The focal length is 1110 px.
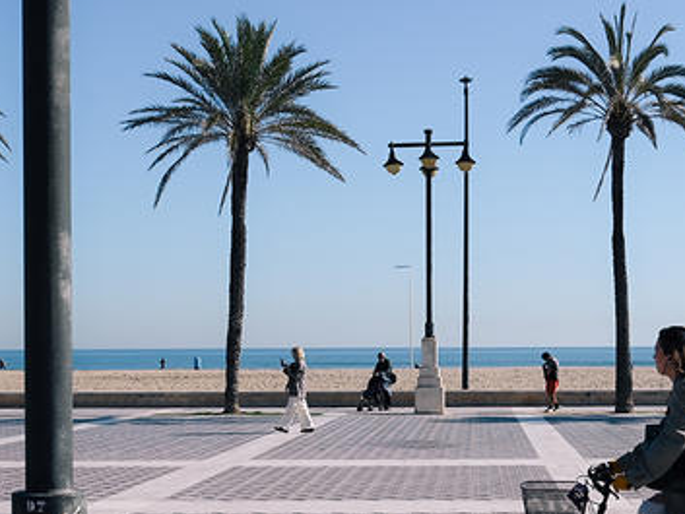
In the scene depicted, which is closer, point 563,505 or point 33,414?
point 33,414

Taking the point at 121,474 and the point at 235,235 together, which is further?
the point at 235,235

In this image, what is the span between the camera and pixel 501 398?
102ft

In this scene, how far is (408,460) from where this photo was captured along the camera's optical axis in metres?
15.8

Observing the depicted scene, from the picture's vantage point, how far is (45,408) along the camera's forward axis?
3.81 meters

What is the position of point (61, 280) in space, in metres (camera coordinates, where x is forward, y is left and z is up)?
(3.88, 0.95, -0.08)

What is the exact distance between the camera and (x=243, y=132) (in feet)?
94.5

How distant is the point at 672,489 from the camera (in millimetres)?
5013

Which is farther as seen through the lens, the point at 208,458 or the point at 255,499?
the point at 208,458

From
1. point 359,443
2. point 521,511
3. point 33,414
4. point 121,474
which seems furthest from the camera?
point 359,443

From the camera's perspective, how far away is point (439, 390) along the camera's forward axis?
27.5 m

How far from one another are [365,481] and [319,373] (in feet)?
165

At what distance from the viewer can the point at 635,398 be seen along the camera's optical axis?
31.2 metres

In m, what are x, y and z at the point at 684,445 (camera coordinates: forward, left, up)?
(4.90, -1.55, -0.85)

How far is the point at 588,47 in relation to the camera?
1121 inches

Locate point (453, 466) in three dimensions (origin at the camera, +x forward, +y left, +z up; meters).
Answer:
(14.90, -1.50, -2.84)

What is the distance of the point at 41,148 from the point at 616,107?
26.1 meters

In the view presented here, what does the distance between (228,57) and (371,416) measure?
980 cm

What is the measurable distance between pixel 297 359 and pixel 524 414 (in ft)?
29.1

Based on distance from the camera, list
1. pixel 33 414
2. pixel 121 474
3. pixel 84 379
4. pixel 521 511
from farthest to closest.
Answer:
pixel 84 379, pixel 121 474, pixel 521 511, pixel 33 414

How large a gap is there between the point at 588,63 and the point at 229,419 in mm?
12795

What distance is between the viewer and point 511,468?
14567mm

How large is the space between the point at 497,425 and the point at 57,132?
2027cm
